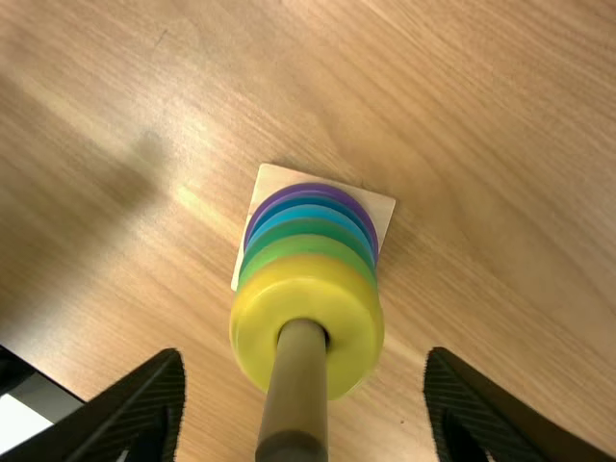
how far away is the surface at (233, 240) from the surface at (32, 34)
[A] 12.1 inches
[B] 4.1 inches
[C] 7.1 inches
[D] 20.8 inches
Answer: C
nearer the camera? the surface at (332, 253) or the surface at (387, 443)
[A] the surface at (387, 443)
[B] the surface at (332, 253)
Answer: B
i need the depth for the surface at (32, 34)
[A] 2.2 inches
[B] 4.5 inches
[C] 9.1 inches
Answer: C
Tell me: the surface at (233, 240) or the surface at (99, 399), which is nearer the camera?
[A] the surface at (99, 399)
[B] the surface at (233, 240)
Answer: A
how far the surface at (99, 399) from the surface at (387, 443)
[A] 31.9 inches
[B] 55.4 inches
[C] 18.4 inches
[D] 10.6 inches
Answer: D
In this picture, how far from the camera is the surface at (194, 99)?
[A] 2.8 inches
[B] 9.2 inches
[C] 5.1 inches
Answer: B
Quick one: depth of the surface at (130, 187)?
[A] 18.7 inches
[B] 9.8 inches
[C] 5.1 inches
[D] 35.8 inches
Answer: B
